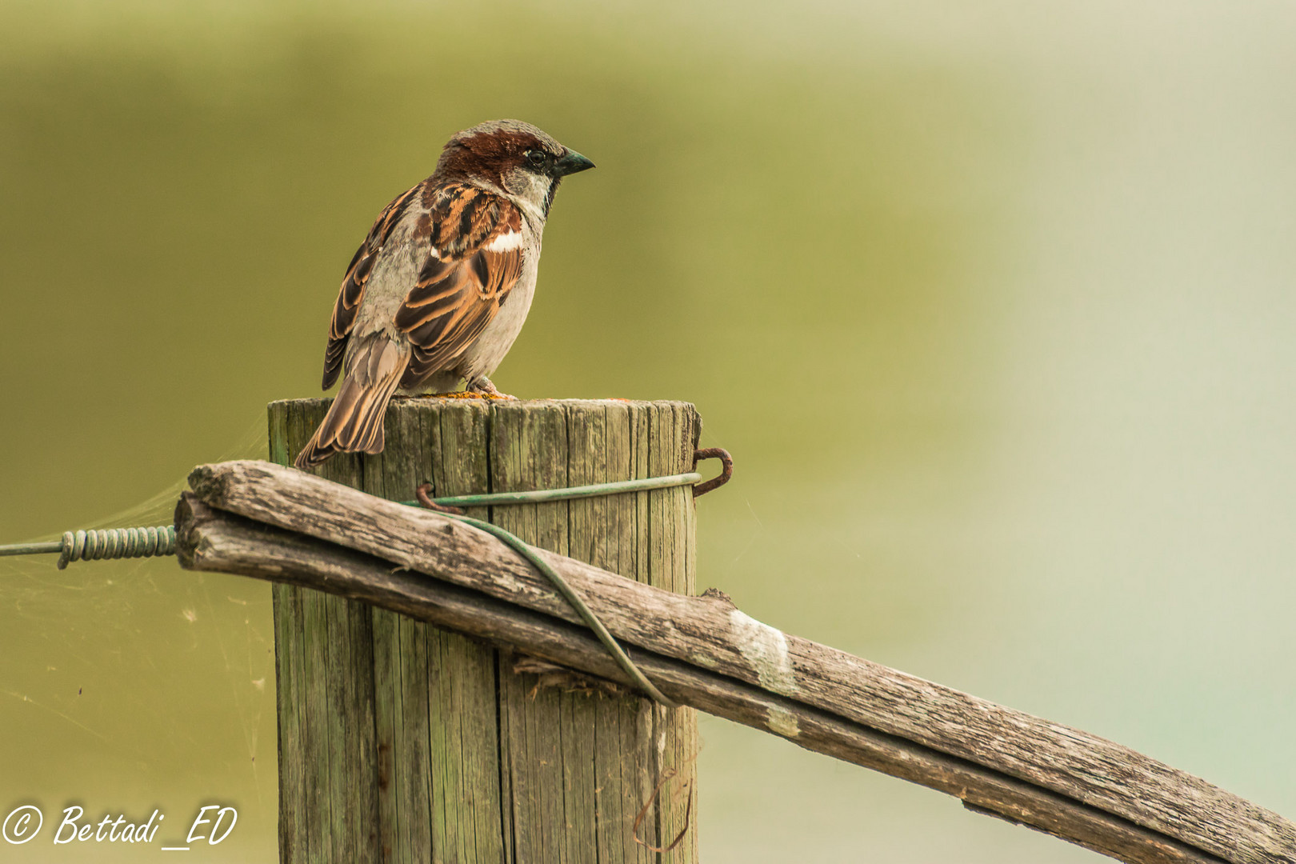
the house sparrow located at x=441, y=282 est. width (mm)	60
length estimate for the house sparrow located at x=441, y=282 (mm)	140
camera-to-house sparrow located at x=441, y=282 distance (mm)	368
